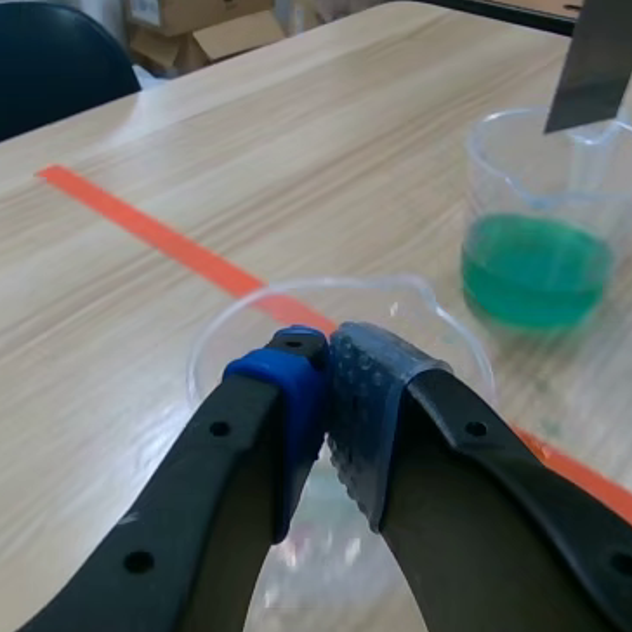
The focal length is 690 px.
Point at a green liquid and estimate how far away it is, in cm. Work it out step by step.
Position in the image: (533, 271)
Opposite edges: (462, 263), (607, 283)
Apparent size = √((607 − 462)² + (283 − 263)²) = 146 px
True size ≈ 7.1 cm
Distance from the camera = focal length × true size ÷ apparent size = 690 × 7.1 ÷ 146 = 33.6 cm
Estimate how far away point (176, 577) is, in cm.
6.1
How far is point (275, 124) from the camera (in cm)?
54.7
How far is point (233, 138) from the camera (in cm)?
52.9
